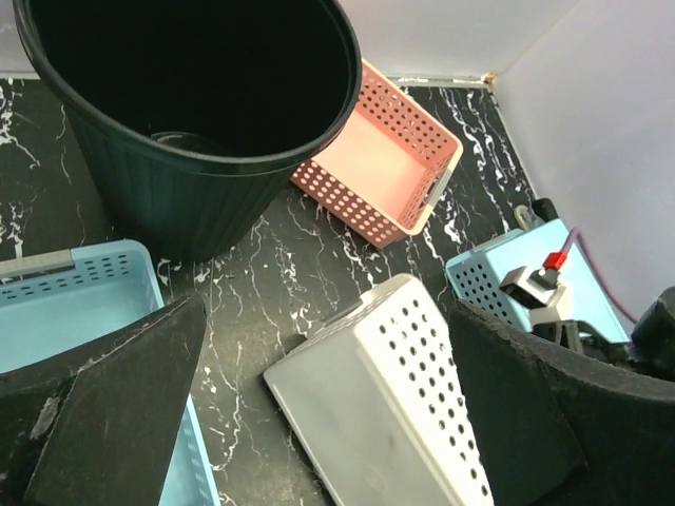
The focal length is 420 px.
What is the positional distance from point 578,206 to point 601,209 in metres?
0.04

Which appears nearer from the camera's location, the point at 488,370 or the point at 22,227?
the point at 488,370

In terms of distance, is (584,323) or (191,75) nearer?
(584,323)

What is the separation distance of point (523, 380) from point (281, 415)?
0.43 metres

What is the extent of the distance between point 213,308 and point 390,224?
0.809 ft

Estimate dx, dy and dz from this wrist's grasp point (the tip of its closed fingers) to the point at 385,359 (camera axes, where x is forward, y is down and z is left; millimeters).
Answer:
(175, 63, -45)

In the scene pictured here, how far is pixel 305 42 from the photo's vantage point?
0.38 meters

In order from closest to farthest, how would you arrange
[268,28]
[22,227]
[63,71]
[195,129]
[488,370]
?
[488,370]
[63,71]
[268,28]
[22,227]
[195,129]

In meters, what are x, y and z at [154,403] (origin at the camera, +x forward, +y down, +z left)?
(0.109, 0.039, 0.047)

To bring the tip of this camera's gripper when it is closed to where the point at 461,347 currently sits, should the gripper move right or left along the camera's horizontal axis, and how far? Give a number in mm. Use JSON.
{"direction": "right", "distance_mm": 45}

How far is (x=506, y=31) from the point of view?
751 mm

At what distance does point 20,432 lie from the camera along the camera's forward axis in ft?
0.20

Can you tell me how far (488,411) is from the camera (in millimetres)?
111

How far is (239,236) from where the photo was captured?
474 millimetres

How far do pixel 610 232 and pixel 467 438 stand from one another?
1.924 ft

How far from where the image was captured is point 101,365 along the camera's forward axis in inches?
3.34

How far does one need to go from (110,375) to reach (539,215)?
0.75 metres

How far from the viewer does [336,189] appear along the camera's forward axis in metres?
0.54

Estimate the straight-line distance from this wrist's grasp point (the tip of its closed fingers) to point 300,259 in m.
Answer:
0.41

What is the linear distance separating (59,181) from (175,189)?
26.3 cm

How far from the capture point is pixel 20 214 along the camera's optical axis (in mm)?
444

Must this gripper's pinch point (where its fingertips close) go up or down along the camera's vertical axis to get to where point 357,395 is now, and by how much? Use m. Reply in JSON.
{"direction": "down", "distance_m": 0.101}

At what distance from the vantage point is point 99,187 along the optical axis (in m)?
0.38

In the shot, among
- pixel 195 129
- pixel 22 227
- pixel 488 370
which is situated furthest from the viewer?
pixel 195 129

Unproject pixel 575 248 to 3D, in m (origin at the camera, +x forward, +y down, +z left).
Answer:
(0.657, -0.012, -0.394)

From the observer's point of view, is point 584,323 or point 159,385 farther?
point 584,323

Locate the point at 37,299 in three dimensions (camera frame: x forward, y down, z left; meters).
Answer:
(0.421, 0.045, 0.302)
